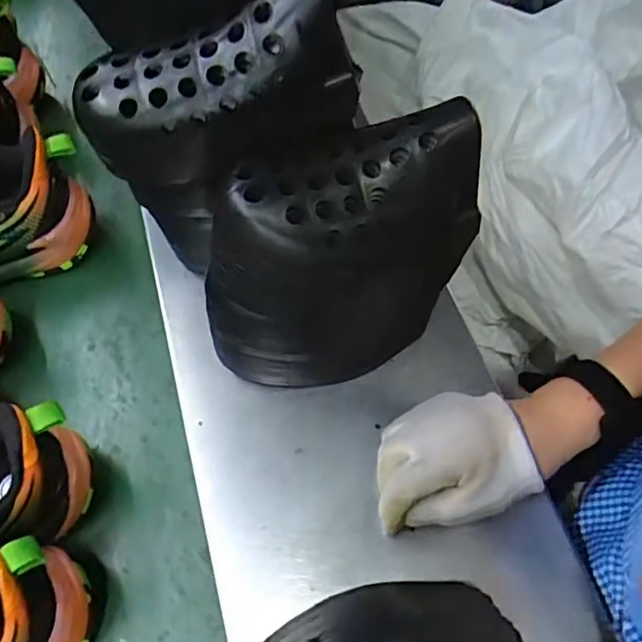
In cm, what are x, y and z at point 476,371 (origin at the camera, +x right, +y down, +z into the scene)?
(12.3, 4.0, 46.4)

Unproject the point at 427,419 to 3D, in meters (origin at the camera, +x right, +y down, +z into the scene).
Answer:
(0.073, 0.068, 0.405)

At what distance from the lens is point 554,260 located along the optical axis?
60.6 cm

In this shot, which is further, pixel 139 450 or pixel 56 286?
pixel 56 286

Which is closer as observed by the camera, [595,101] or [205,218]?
[205,218]

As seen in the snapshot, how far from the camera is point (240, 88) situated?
0.31 m

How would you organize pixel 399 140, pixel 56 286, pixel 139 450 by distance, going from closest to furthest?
pixel 399 140, pixel 139 450, pixel 56 286

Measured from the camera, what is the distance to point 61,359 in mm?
513

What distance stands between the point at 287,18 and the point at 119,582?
0.39m

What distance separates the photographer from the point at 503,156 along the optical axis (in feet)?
2.01

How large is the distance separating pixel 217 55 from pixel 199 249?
18.8 cm

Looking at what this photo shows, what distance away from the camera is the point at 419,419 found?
407mm

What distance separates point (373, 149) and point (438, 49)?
456 mm

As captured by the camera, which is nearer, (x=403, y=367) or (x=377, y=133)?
(x=377, y=133)

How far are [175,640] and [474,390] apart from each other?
276 mm

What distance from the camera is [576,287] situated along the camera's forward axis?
1.998 feet

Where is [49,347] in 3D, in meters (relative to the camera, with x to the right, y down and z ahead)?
(-0.238, 0.023, 0.517)

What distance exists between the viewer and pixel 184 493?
17.61 inches

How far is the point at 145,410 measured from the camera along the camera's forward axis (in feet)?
1.61

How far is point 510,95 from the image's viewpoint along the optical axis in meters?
0.61

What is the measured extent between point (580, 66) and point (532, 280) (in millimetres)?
227

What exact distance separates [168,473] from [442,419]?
0.703 feet

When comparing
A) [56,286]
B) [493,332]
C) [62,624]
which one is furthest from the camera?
[493,332]
